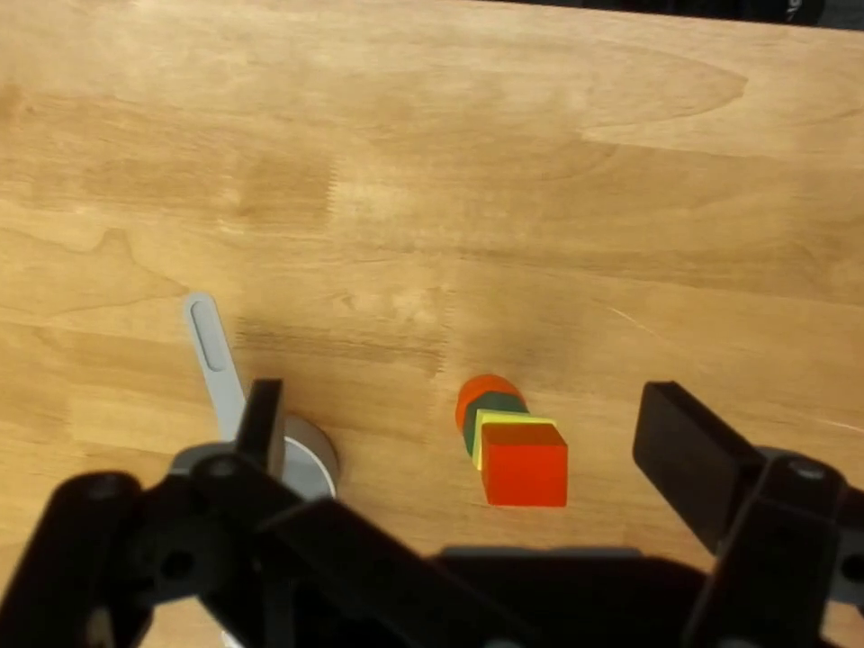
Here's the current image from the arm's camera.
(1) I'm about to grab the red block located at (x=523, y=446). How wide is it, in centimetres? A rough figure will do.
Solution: 3 cm or so.
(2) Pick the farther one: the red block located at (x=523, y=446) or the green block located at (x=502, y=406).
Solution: I think the green block.
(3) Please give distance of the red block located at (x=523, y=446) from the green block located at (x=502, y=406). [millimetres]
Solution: Looks like 66 mm.
